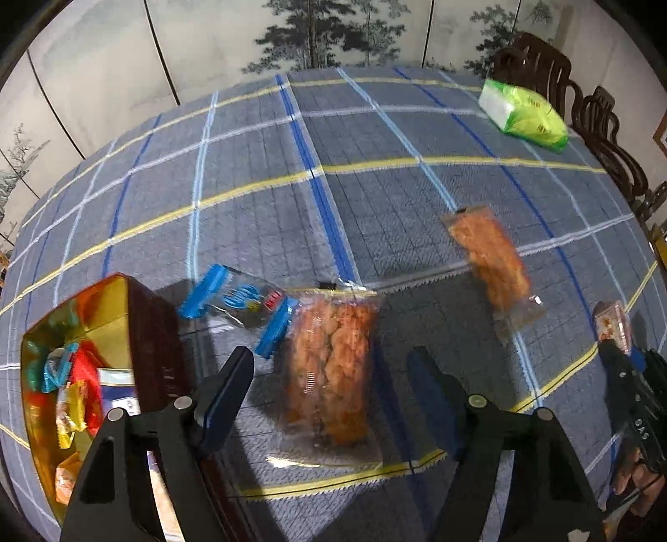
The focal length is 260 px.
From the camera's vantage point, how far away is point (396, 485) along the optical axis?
0.363 ft

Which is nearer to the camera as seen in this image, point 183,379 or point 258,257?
point 183,379

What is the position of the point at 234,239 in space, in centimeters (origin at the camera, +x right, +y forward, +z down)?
(-7.2, 17.9, -3.2)

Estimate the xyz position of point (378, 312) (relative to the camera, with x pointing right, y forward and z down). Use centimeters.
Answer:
(2.8, 15.4, 1.8)

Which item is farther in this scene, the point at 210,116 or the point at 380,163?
the point at 210,116

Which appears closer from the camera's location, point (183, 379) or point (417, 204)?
point (183, 379)

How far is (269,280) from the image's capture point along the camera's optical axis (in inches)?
6.50

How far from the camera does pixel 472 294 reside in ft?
0.519

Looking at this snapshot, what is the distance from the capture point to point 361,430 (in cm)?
10.7

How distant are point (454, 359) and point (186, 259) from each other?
7.88 inches

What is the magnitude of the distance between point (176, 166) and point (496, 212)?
0.328 metres

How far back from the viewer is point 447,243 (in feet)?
0.575

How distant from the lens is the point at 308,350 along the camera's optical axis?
0.403ft

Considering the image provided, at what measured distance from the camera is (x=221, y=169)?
0.704 feet

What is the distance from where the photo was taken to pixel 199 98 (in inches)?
12.14

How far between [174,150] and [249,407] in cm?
29.5

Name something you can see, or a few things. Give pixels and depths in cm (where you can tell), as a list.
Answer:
- blue-ended wrapper [240,302]: 13.9 cm
- checked tablecloth [375,200]: 19.2 cm
- green pack [525,115]
- gold tin [125,300]

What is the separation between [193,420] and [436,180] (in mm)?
238
